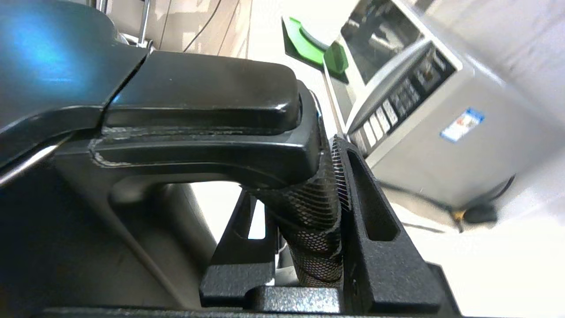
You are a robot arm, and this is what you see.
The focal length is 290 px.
What distance separates the point at (x=383, y=70) from the camera? 56.2 cm
I need to know which is nearer the camera, the point at (x=487, y=103) or the point at (x=391, y=84). the point at (x=487, y=103)
between the point at (x=540, y=154) and the point at (x=509, y=97) which is further from camera the point at (x=540, y=154)
What is the depth value of the point at (x=355, y=138)? 61.9 cm
